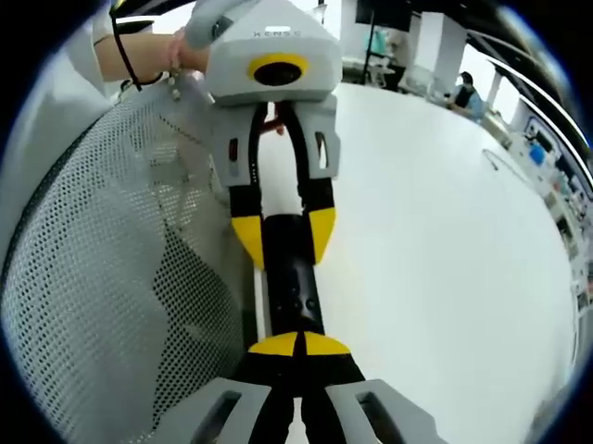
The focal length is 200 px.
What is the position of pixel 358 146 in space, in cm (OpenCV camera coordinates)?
(9.4, -13.9, 27.1)

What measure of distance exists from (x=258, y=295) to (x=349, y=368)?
99 mm

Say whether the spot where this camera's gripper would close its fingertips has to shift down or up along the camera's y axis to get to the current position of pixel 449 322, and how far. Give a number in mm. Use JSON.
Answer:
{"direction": "down", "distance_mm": 28}

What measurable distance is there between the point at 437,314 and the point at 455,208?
0.163m

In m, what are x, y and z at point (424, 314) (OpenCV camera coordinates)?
(0.115, 0.071, 0.140)

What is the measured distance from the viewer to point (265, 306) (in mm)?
145

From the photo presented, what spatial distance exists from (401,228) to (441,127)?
477mm

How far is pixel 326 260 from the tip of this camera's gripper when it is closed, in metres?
0.056

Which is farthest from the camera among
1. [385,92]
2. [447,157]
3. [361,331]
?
[385,92]

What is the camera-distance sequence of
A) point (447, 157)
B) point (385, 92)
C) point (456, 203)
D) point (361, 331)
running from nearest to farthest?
point (361, 331)
point (456, 203)
point (447, 157)
point (385, 92)

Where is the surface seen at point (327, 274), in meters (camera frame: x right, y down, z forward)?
(0.025, 0.033, 0.163)

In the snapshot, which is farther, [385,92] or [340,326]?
[385,92]

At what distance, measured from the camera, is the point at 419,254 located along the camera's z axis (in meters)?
0.172

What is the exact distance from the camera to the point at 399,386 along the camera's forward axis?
0.107m

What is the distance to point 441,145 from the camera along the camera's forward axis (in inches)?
12.28

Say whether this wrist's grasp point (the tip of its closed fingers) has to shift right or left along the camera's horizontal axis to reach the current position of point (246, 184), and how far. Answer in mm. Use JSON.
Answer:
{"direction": "left", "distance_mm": 46}

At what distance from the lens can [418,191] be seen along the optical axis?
8.72 inches

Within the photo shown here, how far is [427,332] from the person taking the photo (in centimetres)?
13.1

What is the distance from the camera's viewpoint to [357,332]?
136 mm

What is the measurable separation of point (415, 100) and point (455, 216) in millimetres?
644

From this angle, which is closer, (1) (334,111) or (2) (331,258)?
(1) (334,111)

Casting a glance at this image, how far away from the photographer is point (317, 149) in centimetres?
12.3

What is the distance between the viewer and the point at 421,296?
0.149 meters

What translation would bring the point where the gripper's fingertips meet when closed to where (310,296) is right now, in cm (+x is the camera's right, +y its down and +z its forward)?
(-0.2, -1.1, 1.0)

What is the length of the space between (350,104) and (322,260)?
0.423 metres

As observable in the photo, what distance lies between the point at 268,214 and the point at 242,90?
0.416 feet
